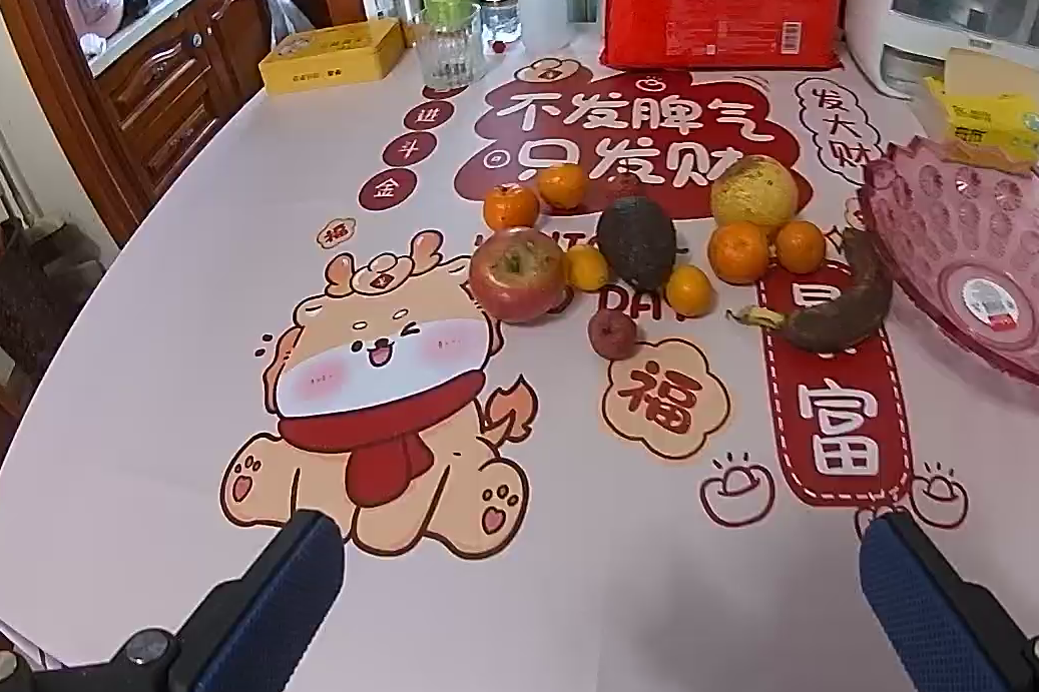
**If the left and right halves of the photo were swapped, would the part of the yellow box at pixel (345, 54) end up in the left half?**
No

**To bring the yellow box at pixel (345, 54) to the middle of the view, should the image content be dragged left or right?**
Right

